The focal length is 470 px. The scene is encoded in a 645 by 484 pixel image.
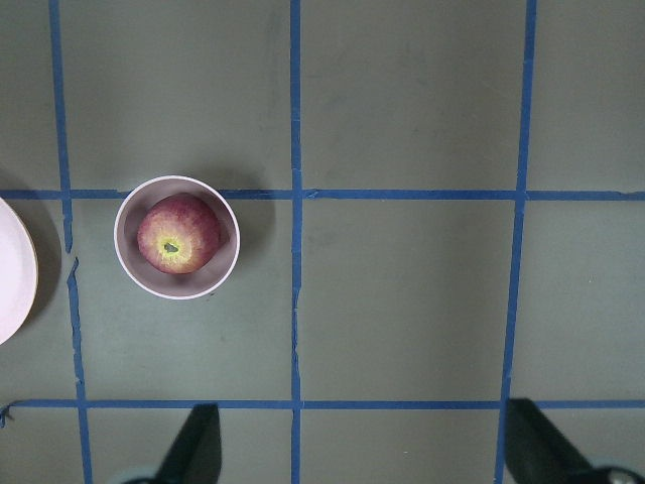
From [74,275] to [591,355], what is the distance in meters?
0.583

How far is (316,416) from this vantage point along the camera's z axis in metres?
0.539

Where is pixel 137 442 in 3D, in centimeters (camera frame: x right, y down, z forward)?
(-21.7, 23.1, 54.4)

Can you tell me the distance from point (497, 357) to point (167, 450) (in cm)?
39.5

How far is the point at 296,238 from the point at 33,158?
0.288m

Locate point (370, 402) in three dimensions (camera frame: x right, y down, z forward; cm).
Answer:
(5.3, 18.3, 53.6)

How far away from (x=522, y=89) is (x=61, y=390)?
0.603 metres

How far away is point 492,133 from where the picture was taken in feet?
1.598

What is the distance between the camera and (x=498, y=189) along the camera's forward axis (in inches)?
19.55

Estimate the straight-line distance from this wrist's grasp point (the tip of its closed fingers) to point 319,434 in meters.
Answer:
0.416

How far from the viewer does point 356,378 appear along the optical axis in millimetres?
531

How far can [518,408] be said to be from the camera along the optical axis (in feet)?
0.450

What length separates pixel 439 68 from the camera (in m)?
0.476

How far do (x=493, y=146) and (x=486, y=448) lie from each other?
1.132 ft

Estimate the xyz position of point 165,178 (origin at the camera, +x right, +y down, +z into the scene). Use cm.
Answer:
(-15.4, -6.3, 45.7)

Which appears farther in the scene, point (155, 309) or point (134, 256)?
point (155, 309)

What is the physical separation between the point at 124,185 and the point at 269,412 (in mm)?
300

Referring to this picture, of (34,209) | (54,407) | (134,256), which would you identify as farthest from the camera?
(54,407)

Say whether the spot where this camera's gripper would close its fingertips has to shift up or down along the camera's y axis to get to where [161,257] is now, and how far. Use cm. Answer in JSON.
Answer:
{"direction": "up", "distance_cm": 4.4}

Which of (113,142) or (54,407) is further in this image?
(54,407)

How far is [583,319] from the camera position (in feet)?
1.709

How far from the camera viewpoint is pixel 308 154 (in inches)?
19.30

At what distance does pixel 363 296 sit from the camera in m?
0.515

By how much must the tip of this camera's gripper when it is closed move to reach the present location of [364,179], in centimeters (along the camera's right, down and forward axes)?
(3.1, -12.5, 33.4)

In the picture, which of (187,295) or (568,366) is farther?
(568,366)

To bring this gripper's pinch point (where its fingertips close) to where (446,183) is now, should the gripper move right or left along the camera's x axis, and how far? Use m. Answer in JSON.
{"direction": "right", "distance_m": 0.118}

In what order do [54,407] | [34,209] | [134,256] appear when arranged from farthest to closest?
[54,407], [34,209], [134,256]
